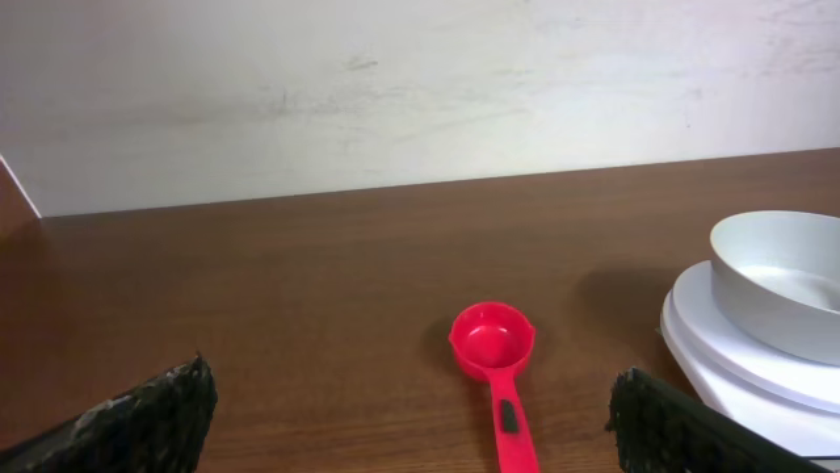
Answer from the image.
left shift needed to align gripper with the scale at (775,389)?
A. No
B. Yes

A

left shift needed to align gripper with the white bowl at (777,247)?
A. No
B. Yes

A

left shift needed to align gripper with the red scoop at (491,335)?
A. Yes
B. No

B

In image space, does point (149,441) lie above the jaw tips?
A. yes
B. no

B

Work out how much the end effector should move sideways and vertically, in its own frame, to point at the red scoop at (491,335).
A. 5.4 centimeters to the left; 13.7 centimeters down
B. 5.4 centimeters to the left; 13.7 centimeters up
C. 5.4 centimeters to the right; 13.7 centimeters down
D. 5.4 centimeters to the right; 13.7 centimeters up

C

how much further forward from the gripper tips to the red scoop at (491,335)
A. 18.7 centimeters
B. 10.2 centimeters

A

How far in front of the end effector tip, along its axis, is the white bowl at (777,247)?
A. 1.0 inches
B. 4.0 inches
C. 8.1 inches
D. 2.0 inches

C

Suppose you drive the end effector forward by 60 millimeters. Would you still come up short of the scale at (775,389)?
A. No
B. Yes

B

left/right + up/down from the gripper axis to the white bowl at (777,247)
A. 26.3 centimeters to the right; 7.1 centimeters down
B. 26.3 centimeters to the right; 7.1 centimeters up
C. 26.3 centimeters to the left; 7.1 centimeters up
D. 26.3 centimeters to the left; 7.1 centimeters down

A

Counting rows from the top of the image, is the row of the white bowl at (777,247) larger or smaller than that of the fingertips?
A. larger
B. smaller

B

